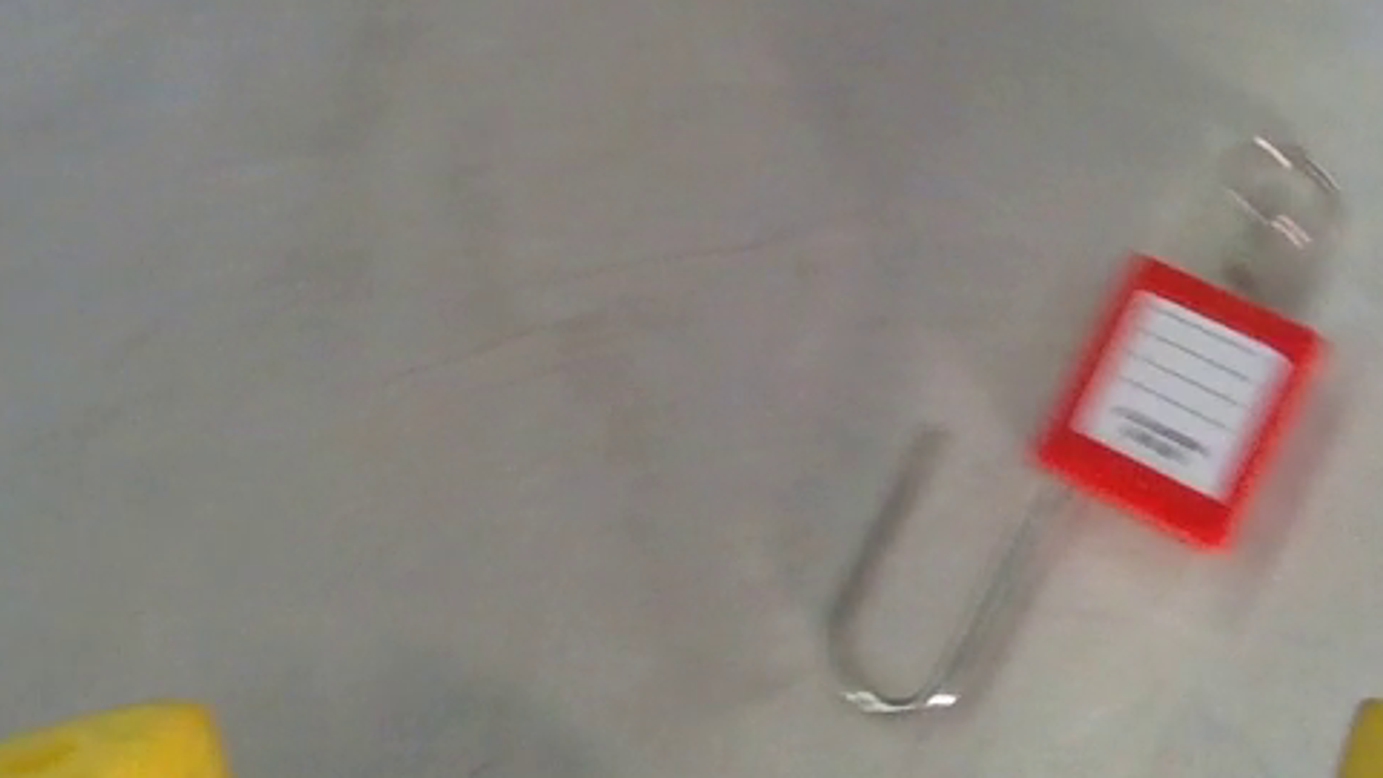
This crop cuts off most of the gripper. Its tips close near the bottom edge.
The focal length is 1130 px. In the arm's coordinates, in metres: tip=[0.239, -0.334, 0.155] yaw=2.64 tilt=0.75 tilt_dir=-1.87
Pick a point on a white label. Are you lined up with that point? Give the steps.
White label: at (1186, 386)
Going straight down, the gripper lands at: (906, 702)
Gap right in the picture ≈ 0.056 m
Gap up in the picture ≈ 0.057 m
Picture right, in the arm's axes = (cos(yaw), sin(yaw)) = (cos(2.64), sin(2.64)) = (-0.877, 0.481)
Picture up, in the arm's axes = (-sin(yaw), cos(yaw)) = (-0.481, -0.877)
Move = gap right · picture right + gap up · picture up = 0.056 · (-0.877, 0.481) + 0.057 · (-0.481, -0.877) = (-0.077, -0.023) m
Goal = tip + move = (0.239, -0.334) + (-0.077, -0.023) = (0.162, -0.357) m
Distance to move = √((-0.077)² + (-0.023)²) = 0.080 m
Lined up (within 0.02 m)? 0.080 ≥ 0.02, so no
